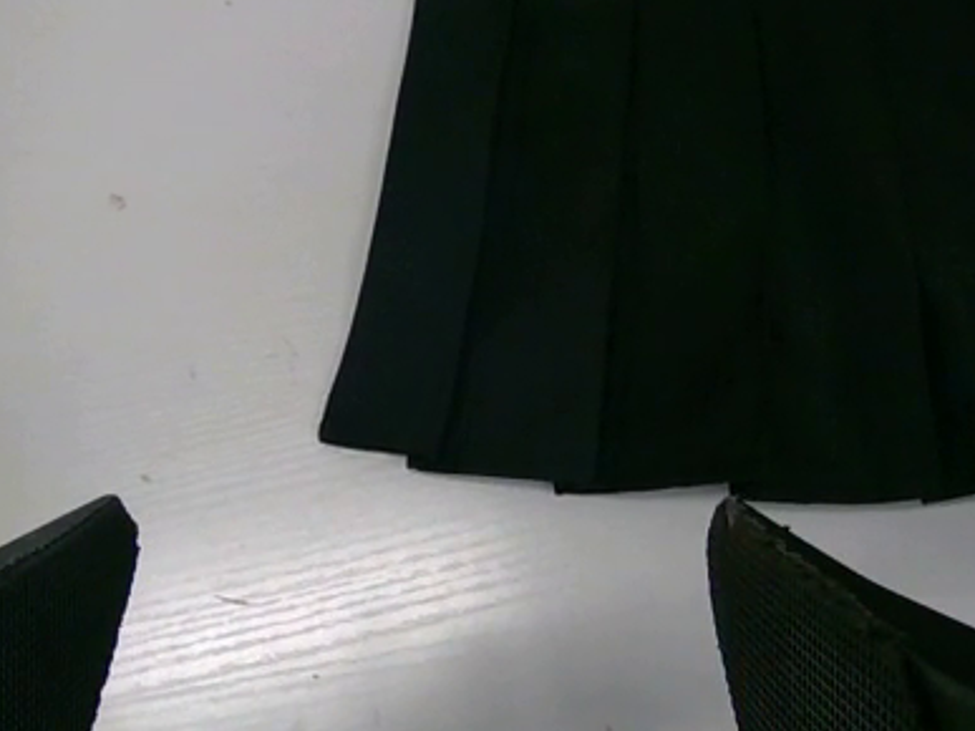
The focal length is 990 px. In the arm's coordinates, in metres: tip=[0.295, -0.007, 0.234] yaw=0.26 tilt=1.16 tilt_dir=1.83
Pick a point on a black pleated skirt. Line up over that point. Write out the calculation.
Black pleated skirt: pixel (825, 160)
Going straight down, the gripper lands at: (442, 617)
Gap right in the image ≈ 0.149 m
Gap up in the image ≈ 0.175 m
Image right, in the arm's axes = (cos(yaw), sin(yaw)) = (cos(0.26), sin(0.26)) = (0.966, 0.257)
Image up, in the arm's axes = (-sin(yaw), cos(yaw)) = (-0.257, 0.966)
Move = gap right × image right + gap up × image up = 0.149 × (0.966, 0.257) + 0.175 × (-0.257, 0.966) = (0.099, 0.207) m
Target = tip + move = (0.295, -0.007) + (0.099, 0.207) = (0.394, 0.200) m
Distance to move = √(0.099² + 0.207²) = 0.229 m
Lined up before moving (within 0.02 m)? 0.229 ≥ 0.02, so no
